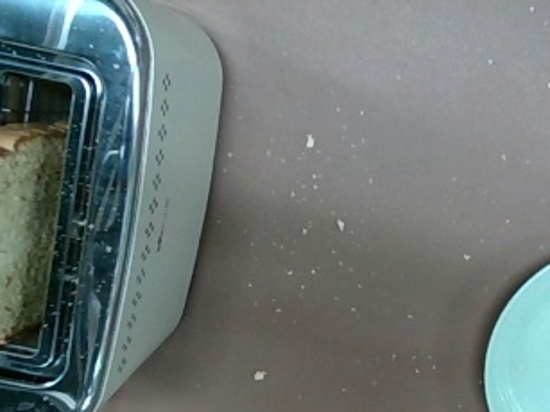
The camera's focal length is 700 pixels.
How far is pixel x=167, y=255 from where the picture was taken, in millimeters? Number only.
439
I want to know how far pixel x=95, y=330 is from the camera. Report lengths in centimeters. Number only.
36.9
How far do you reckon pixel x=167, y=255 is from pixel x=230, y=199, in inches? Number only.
4.0
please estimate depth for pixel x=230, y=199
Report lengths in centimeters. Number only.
53.0
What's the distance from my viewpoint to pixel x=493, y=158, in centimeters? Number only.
49.8
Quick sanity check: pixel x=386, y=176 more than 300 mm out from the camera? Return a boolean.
True
